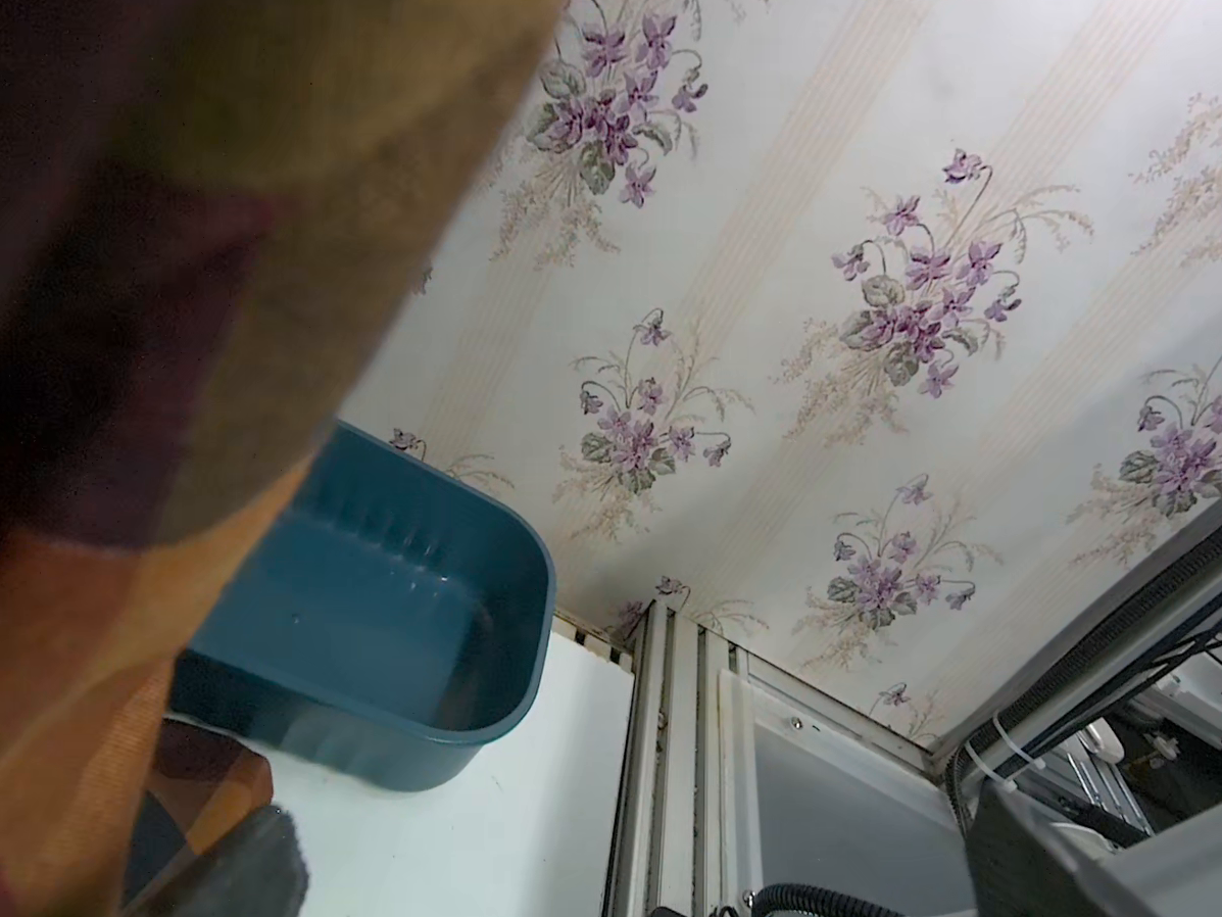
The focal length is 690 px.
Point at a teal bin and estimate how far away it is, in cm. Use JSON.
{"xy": [369, 647], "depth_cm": 38.4}
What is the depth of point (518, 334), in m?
0.469
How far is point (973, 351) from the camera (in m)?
0.447
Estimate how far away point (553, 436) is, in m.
0.499
